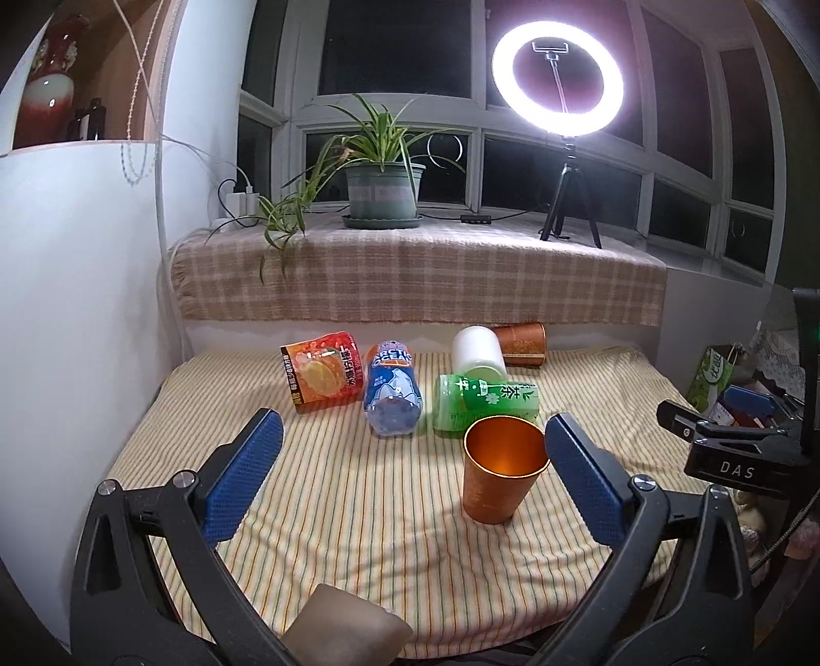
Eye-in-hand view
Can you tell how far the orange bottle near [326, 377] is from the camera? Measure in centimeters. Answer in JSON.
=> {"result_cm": 36.4}
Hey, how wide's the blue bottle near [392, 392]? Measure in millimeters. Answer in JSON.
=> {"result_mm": 59}
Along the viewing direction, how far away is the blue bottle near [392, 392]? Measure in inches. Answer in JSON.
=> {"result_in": 12.7}
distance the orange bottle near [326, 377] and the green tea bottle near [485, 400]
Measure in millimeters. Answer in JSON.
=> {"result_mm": 185}
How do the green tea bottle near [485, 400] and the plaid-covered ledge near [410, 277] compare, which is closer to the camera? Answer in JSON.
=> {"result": "green tea bottle"}
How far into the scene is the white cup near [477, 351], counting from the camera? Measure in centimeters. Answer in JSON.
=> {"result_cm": 39.9}
